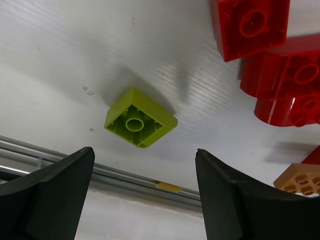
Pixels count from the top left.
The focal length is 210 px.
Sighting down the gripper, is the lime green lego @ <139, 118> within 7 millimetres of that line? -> no
